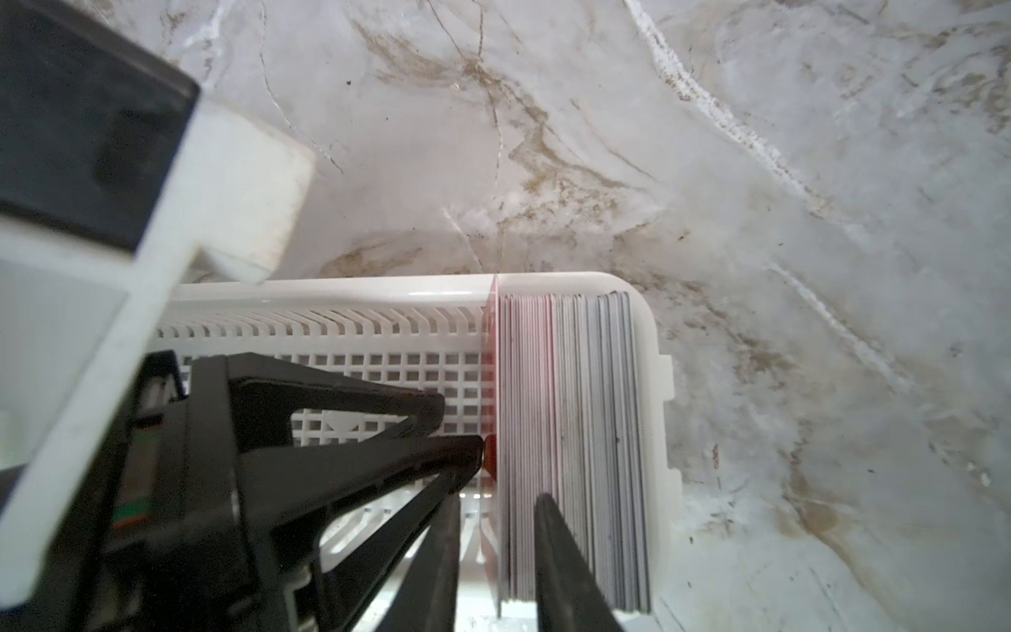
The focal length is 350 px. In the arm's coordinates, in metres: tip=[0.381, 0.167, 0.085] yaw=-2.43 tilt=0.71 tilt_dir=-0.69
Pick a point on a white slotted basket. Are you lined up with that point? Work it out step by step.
White slotted basket: pixel (395, 330)
Going straight down, the gripper lands at: (505, 506)
Offset right in the image ≈ -0.063 m
Offset up in the image ≈ 0.061 m
Image right, in the arm's axes = (cos(yaw), sin(yaw)) = (cos(-2.43), sin(-2.43)) = (-0.757, -0.653)
Image up, in the arm's axes = (-sin(yaw), cos(yaw)) = (0.653, -0.757)
Move = offset right · image right + offset up · image up = -0.063 · (-0.757, -0.653) + 0.061 · (0.653, -0.757) = (0.088, -0.005) m
Goal = tip + move = (0.381, 0.167) + (0.088, -0.005) = (0.469, 0.162) m
Distance to move = √(0.088² + (-0.005)²) = 0.088 m
Lined up (within 0.02 m)? 0.088 ≥ 0.02, so no
